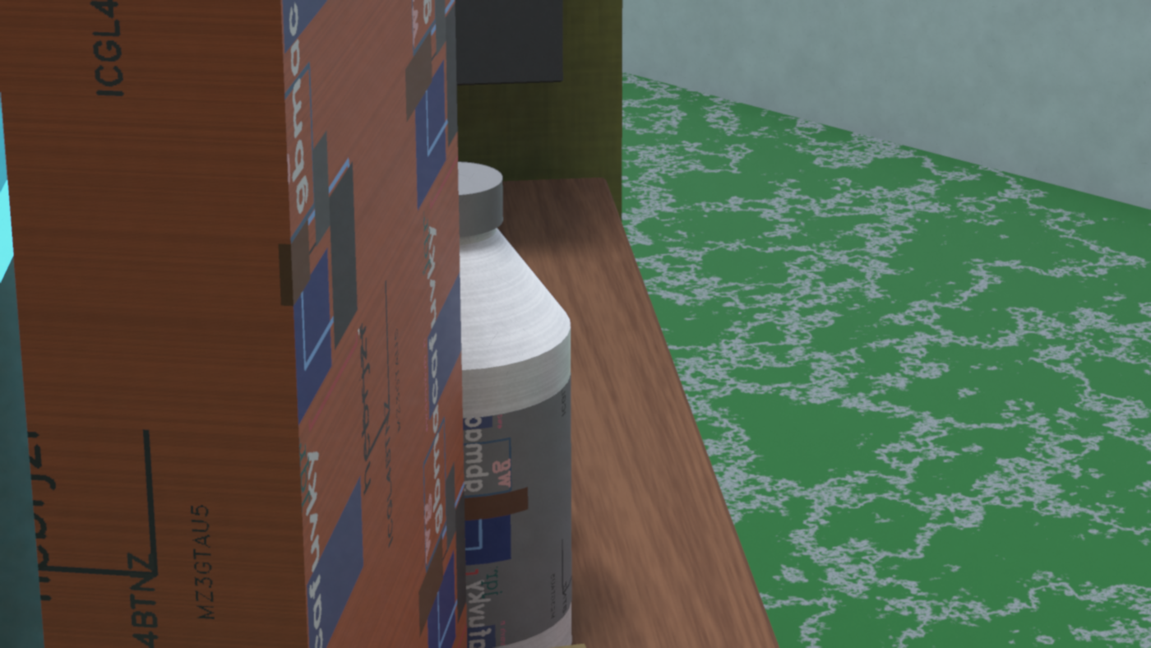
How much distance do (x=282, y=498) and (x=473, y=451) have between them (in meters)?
0.230

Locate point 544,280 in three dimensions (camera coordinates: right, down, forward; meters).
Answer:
(-0.013, -0.018, 1.209)

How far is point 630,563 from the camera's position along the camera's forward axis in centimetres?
96.6

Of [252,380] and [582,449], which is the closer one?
[252,380]

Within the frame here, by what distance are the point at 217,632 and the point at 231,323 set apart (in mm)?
74

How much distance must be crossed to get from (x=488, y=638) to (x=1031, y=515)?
80.20 inches

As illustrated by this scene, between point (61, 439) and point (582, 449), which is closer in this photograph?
point (61, 439)

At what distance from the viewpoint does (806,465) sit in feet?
9.736

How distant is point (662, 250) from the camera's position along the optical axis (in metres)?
3.549

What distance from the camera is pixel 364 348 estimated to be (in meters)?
0.686

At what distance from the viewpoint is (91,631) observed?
0.646 m

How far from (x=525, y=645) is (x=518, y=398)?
8.2 centimetres

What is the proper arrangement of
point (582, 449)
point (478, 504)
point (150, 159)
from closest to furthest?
1. point (150, 159)
2. point (478, 504)
3. point (582, 449)

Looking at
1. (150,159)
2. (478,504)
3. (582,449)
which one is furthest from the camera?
(582,449)

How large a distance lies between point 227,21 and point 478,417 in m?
0.280

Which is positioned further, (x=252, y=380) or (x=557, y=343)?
(x=557, y=343)

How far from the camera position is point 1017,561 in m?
2.766

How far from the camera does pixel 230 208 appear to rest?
604 mm

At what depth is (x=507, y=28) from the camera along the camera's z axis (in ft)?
3.789

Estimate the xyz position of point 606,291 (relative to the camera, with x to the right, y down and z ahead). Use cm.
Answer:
(1.3, -1.3, 119.7)

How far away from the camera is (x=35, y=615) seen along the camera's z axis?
78.2 centimetres

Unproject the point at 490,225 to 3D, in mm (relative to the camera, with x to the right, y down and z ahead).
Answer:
(-25, -29, 856)

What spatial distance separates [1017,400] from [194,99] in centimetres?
258.8
